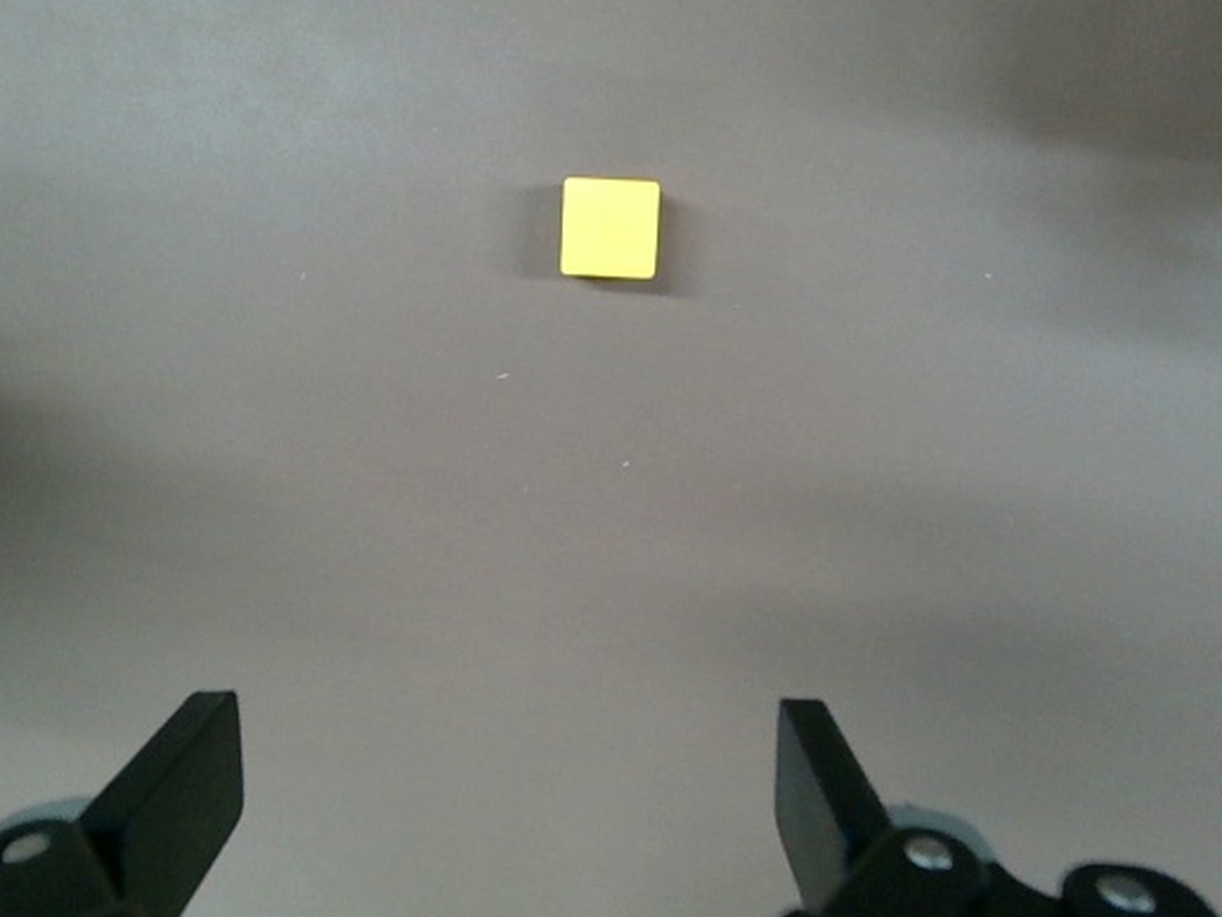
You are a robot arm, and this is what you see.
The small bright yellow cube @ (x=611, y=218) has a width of 0.048 metres.
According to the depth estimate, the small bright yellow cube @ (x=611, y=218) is 0.475 metres from the camera.
